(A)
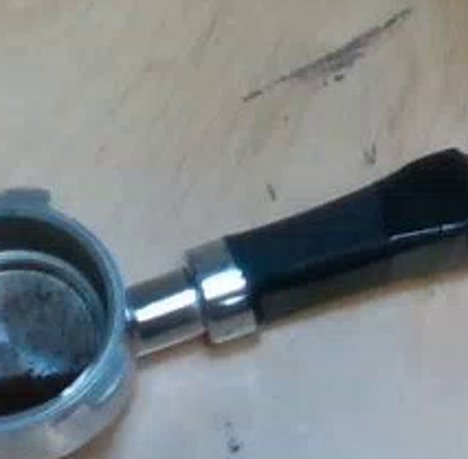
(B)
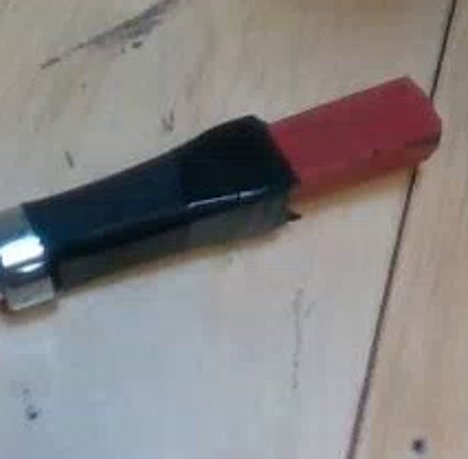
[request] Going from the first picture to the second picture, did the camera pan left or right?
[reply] Right
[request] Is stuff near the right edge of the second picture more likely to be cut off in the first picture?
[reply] Yes
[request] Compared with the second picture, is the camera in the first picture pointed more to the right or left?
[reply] Left
